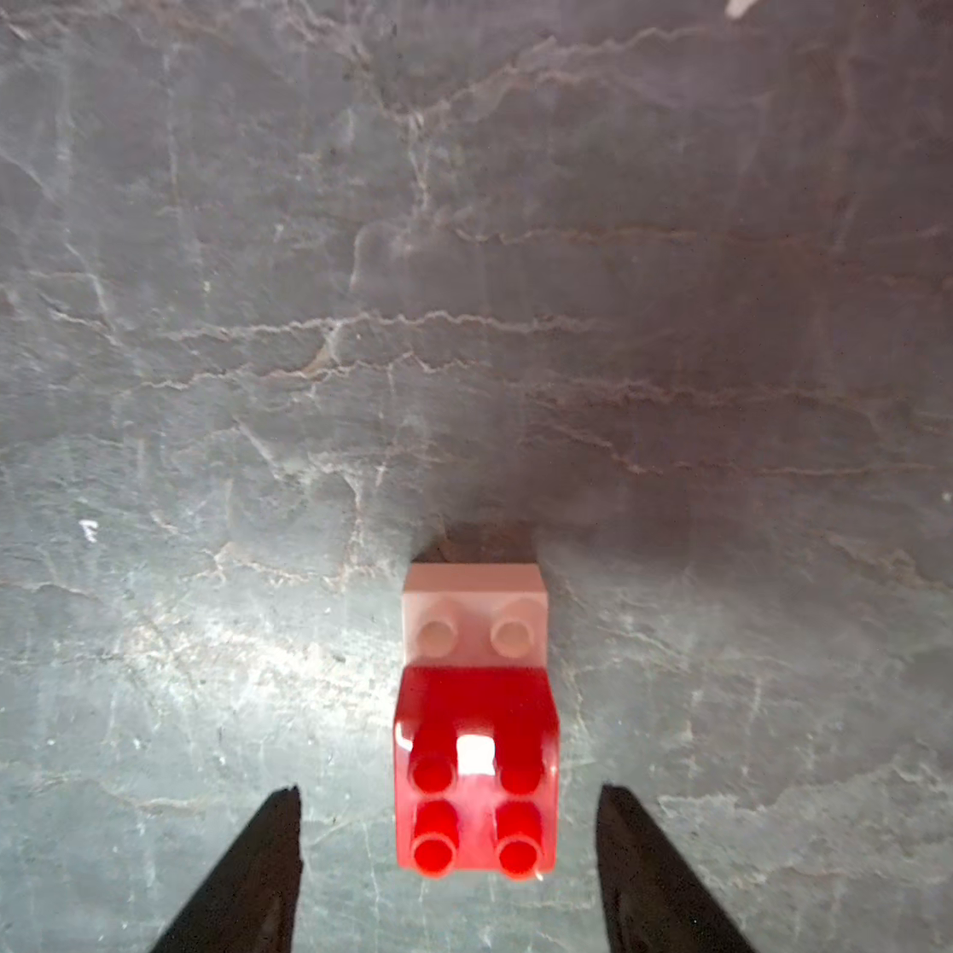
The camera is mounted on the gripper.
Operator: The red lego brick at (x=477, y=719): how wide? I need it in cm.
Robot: 3.1 cm
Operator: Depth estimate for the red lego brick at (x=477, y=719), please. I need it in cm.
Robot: 11.1 cm
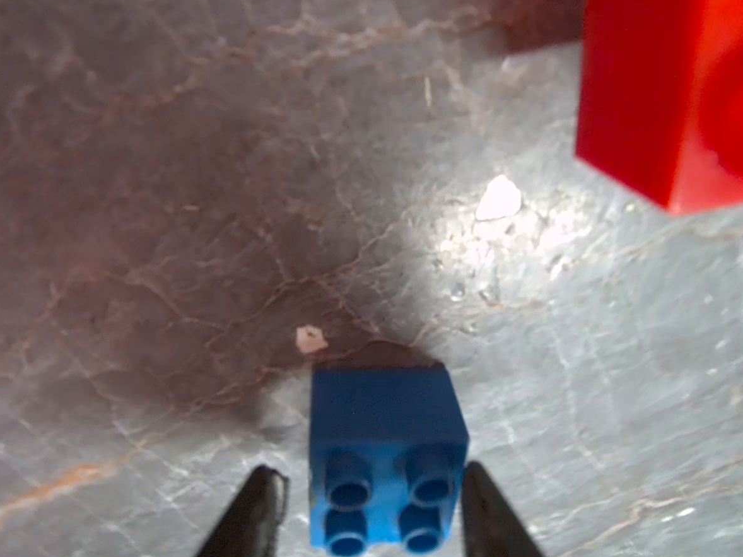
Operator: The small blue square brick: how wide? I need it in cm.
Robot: 3.1 cm
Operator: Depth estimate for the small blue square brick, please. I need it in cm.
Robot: 8.4 cm
